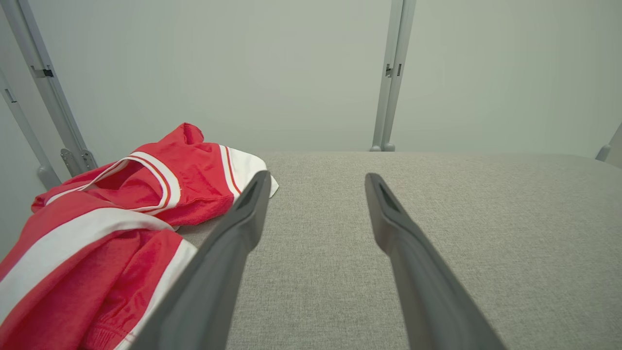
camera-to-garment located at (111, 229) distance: 17 centimetres.
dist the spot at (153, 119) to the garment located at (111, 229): 65 centimetres.
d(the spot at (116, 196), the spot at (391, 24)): 70 centimetres.
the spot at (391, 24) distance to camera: 62 centimetres.
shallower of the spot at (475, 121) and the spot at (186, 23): The spot at (186, 23).
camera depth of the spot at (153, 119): 70 centimetres.
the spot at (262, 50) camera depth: 63 centimetres.
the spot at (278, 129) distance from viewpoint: 74 centimetres.
